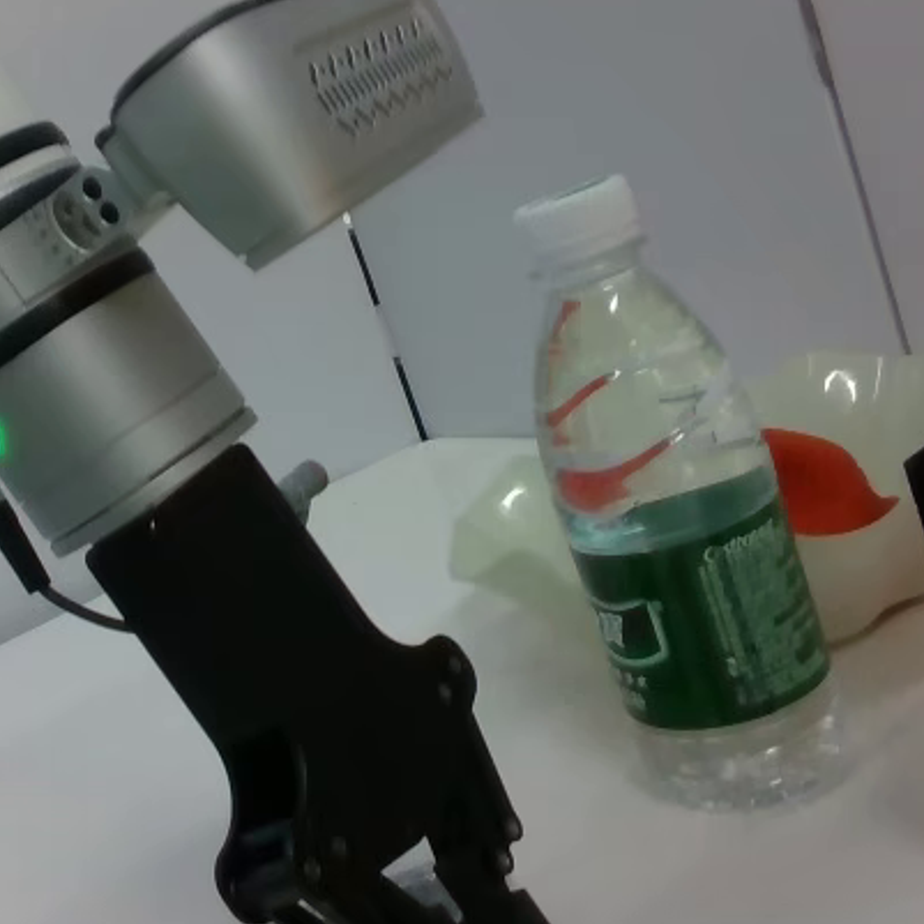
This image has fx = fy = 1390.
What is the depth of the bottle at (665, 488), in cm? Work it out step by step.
Real size ≈ 17.7 cm
Opposite edges: (568, 194), (770, 802)
Apparent size = sqrt((770 - 568)^2 + (802 - 194)^2) = 641 px
Depth = focal length * real size / apparent size = 1390 * 17.7 / 641 = 38.4 cm
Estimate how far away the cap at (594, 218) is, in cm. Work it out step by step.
Real size ≈ 2.8 cm
Opposite edges: (532, 241), (634, 204)
Apparent size = sqrt((634 - 532)^2 + (241 - 204)^2) = 109 px
Depth = focal length * real size / apparent size = 1390 * 2.8 / 109 = 35.7 cm
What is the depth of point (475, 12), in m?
0.765
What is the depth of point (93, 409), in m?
0.300
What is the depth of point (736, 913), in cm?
34.8
